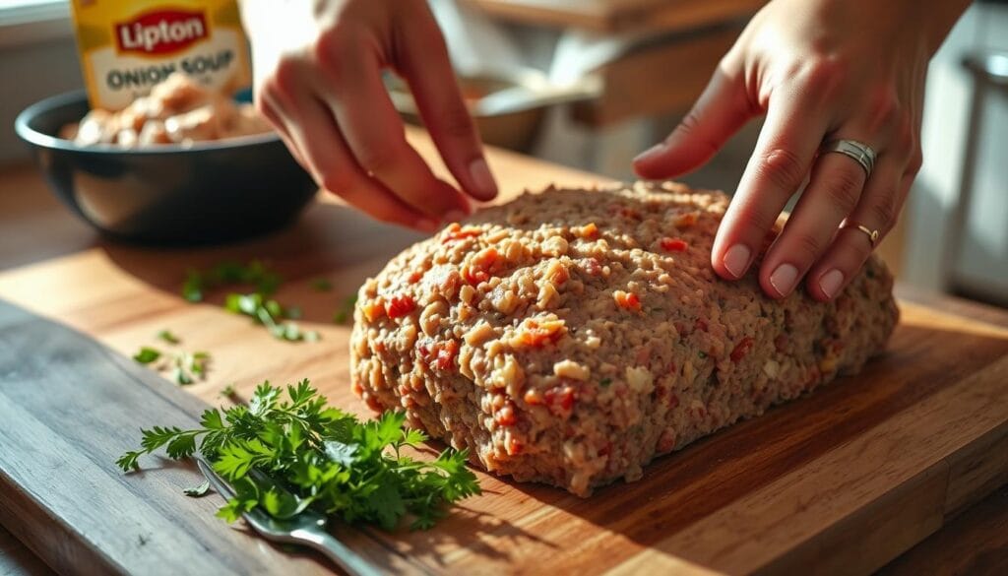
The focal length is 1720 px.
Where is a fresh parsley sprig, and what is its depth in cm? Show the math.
Position in the image: (317, 461)
Edges: (141, 430), (476, 488)
Size in the image = sqrt((476 - 141)**2 + (488 - 430)**2) = 340 px
Real size ~ 13.9 cm
Depth = focal length * real size / size in the image = 1720 * 13.9 / 340 = 70.3 cm
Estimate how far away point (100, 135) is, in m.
0.976
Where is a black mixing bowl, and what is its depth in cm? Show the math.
Position in the image: (166, 180)
Edges: (17, 132), (305, 205)
Size in the image = sqrt((305 - 17)**2 + (205 - 132)**2) = 297 px
Real size ~ 16.6 cm
Depth = focal length * real size / size in the image = 1720 * 16.6 / 297 = 96.1 cm
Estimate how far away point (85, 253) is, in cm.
99.1
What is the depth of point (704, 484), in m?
0.710
